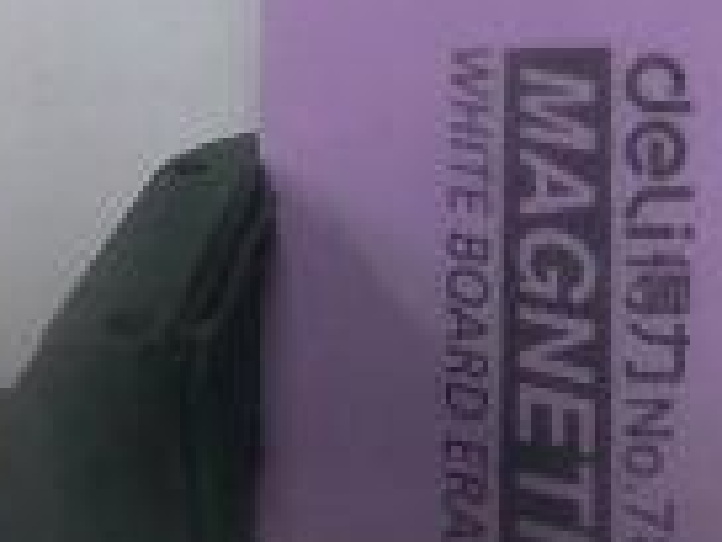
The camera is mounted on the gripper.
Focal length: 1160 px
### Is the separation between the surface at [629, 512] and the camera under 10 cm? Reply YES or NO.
YES

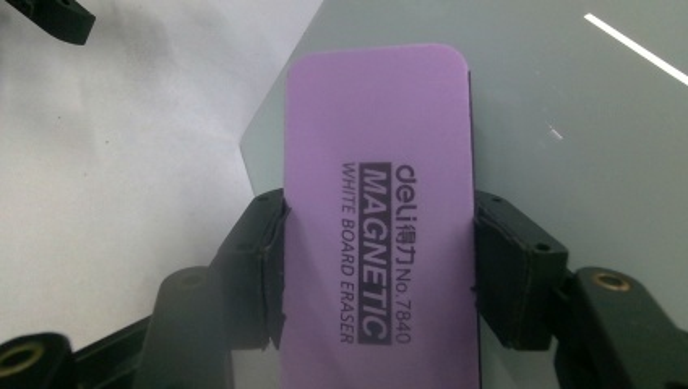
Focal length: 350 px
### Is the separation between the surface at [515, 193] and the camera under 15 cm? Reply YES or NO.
YES

